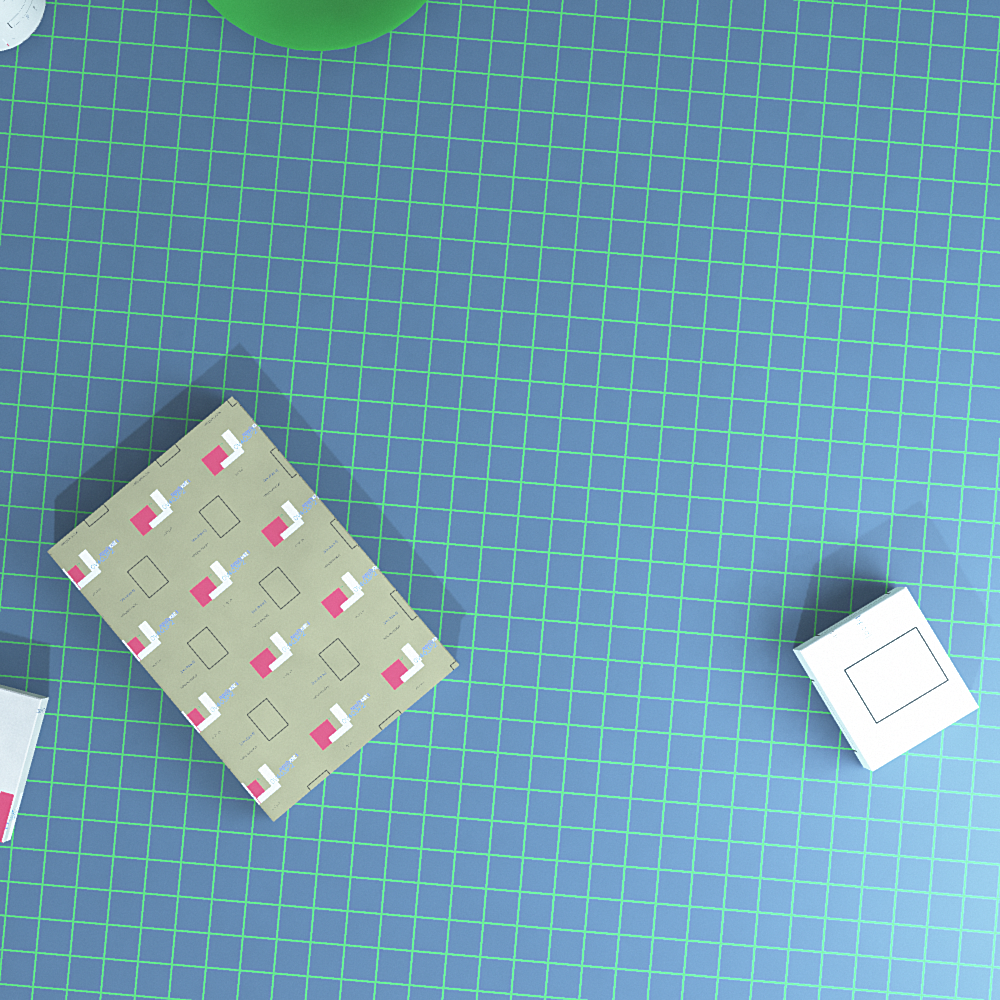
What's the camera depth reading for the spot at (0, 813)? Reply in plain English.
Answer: Maybe 1.69 m.
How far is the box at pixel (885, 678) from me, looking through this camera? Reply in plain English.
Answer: Roughly 1.67 m from the viewpoint.
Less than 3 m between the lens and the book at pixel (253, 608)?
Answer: Yes.
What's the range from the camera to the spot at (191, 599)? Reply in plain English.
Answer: I'd say 1.69 m.
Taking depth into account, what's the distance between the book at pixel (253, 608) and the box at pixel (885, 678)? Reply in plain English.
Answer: Around 0.37 m.
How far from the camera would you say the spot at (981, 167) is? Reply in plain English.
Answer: The camera is 1.73 m from the spot at (981, 167).
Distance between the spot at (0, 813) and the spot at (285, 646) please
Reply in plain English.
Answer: Estimated: 0.19 m.
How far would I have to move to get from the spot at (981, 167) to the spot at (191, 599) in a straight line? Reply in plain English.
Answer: I get 0.53 m.
